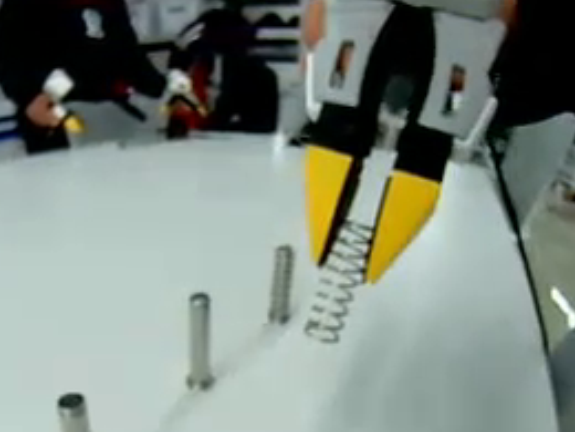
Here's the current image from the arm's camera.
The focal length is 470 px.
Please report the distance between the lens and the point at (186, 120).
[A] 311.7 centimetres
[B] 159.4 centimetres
B
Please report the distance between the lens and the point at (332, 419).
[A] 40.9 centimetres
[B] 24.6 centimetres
B
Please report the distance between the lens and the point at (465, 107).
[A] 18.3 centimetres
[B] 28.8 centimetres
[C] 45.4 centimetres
A
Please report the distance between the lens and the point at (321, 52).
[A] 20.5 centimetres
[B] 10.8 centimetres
A
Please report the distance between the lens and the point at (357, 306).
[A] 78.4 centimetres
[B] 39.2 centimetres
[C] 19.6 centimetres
B
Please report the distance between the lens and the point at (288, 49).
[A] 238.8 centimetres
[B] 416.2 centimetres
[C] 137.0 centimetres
A
